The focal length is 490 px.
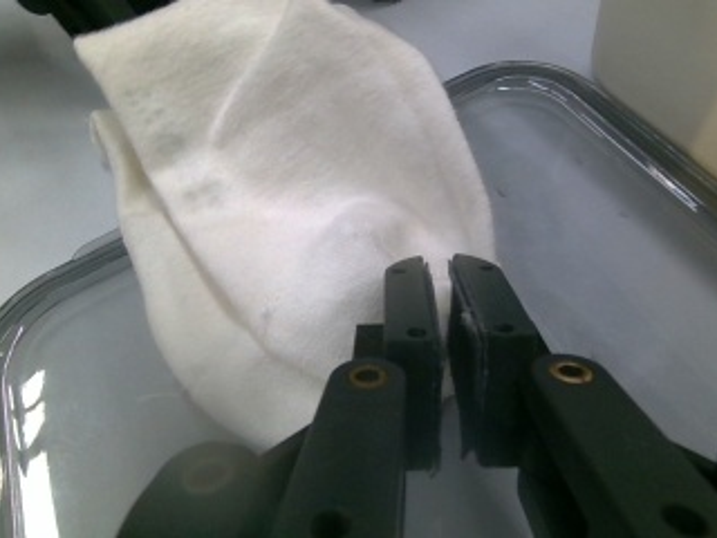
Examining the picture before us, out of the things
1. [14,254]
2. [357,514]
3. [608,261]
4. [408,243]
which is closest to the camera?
[357,514]

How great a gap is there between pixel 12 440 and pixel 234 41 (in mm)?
110

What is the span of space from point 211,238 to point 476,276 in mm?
58

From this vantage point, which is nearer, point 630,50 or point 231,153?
point 231,153

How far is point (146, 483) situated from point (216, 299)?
0.048 m

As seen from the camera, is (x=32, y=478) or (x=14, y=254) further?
(x=14, y=254)

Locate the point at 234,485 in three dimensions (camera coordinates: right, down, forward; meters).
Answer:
(-0.013, 0.022, 0.051)

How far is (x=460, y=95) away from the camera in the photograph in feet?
0.534

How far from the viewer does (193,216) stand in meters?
0.111

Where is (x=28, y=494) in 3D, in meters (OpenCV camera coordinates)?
(-0.077, 0.053, 0.119)

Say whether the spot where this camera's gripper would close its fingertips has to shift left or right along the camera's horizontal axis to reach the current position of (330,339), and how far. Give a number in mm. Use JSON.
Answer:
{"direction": "left", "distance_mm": 23}

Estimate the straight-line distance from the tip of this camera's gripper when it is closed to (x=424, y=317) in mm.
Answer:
36

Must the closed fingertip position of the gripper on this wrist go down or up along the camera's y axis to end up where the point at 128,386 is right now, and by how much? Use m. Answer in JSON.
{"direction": "down", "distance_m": 0.022}

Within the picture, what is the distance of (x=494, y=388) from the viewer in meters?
0.068

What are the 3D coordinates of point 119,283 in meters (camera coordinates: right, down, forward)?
(-0.069, 0.004, 0.147)

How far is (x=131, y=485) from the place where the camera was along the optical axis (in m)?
0.116

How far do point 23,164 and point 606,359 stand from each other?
0.667 feet

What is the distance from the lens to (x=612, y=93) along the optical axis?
0.489 ft

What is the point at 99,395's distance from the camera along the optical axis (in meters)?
0.129

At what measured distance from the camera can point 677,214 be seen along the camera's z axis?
0.418ft

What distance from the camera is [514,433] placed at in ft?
0.221

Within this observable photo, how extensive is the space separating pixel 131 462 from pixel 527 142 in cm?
14.0

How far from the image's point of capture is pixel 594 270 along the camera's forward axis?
124mm

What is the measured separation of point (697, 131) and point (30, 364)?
19.3 centimetres

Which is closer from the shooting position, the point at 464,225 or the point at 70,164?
the point at 464,225

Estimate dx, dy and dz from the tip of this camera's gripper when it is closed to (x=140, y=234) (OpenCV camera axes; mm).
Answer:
(-68, -16, 5)

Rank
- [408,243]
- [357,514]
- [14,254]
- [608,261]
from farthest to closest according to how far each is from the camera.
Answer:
[14,254] > [608,261] > [408,243] > [357,514]
